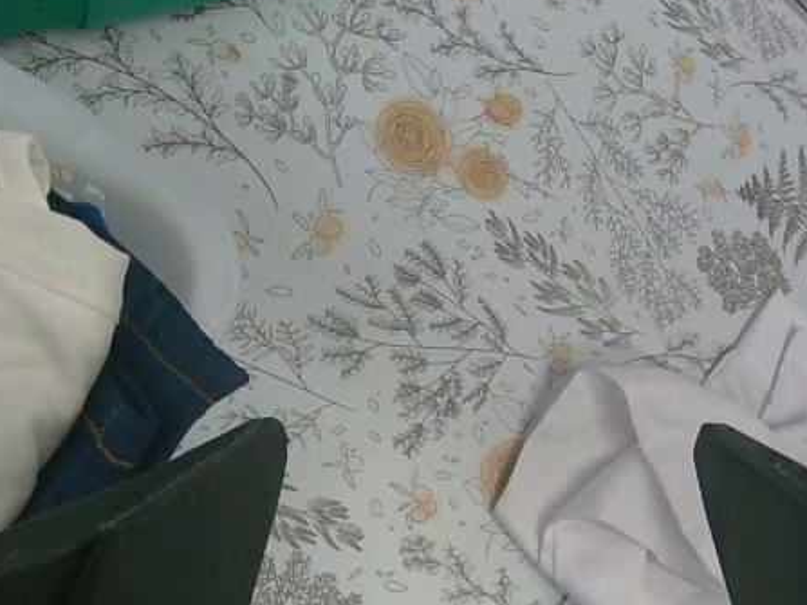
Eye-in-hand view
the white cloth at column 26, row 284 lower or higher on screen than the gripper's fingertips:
higher
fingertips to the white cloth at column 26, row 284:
5.4 inches
